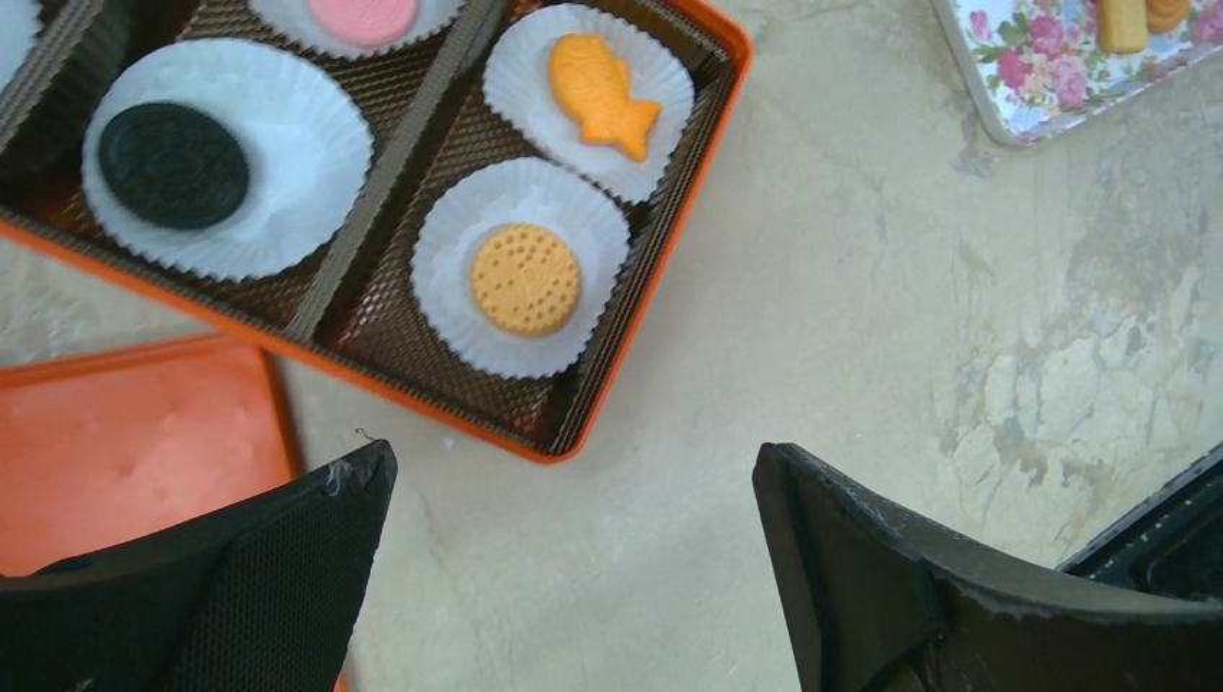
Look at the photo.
(1) Would pushing the black cookie at column 176, row 169 toward the round orange cookie at column 524, row 265 send it rightward in this image?
Solution: Yes.
(2) Which word wrongly describes where the black cookie at column 176, row 169 is relative to the fish-shaped orange cookie at column 587, row 72, left or right?
Solution: Right.
